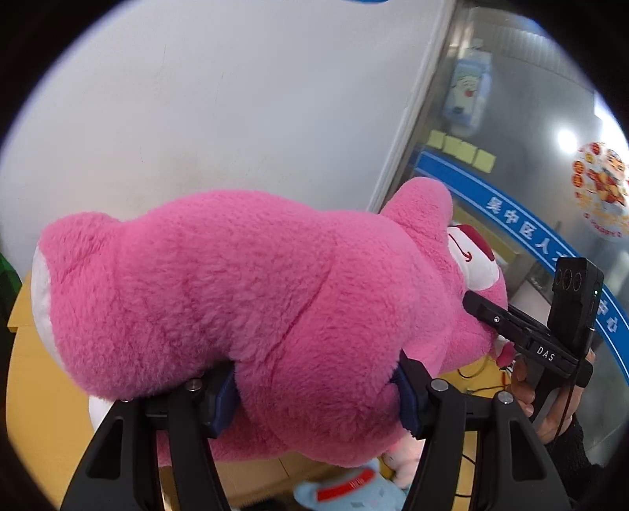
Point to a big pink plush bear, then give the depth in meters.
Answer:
(252, 307), 0.074 meters

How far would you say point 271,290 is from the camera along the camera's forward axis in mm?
75

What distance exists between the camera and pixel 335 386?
0.075 meters

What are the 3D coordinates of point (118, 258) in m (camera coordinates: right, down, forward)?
(-0.062, -0.004, 0.058)

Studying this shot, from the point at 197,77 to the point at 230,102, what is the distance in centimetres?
12.4

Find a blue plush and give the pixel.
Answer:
(346, 491)

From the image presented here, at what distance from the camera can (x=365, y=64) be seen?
56.0 cm

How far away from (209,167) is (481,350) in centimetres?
71.9

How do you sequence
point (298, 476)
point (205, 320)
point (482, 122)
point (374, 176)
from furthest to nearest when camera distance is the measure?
point (374, 176) → point (482, 122) → point (298, 476) → point (205, 320)

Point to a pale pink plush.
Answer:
[405, 460]

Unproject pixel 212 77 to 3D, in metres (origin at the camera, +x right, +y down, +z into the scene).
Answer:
(-0.258, -0.489, 0.428)

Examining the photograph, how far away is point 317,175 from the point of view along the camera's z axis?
792 millimetres

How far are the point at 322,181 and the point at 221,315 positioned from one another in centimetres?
81.7

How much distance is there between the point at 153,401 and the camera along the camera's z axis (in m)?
0.060

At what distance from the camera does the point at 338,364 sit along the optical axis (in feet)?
0.249

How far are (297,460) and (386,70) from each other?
1.044 metres

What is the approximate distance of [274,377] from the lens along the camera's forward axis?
0.078m

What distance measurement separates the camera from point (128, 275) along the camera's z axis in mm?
58

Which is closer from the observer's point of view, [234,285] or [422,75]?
[234,285]
